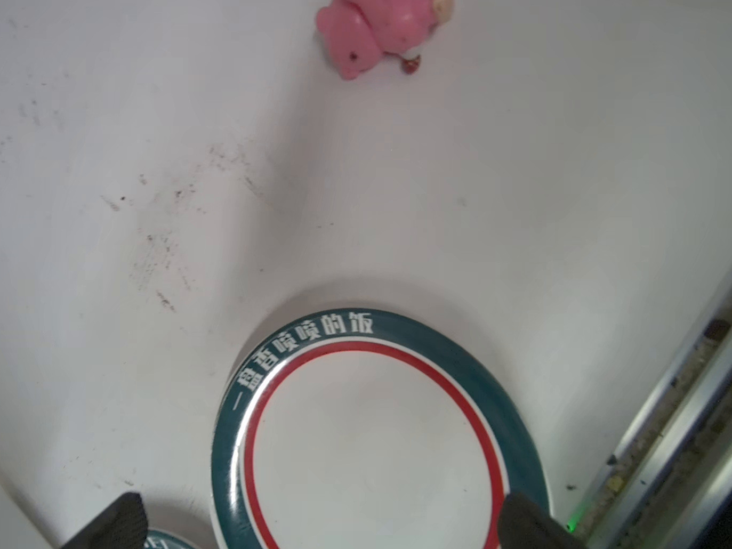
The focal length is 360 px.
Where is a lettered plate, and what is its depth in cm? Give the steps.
Position in the image: (372, 452)
Opposite edges: (211, 468), (541, 468)
Size in pixels = 541 − 211 = 330 px
True size ≈ 17.5 cm
Depth = focal length × true size / size in pixels = 360 × 17.5 / 330 = 19.1 cm
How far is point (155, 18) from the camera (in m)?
0.252
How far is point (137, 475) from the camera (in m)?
0.255
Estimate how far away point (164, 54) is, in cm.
24.9
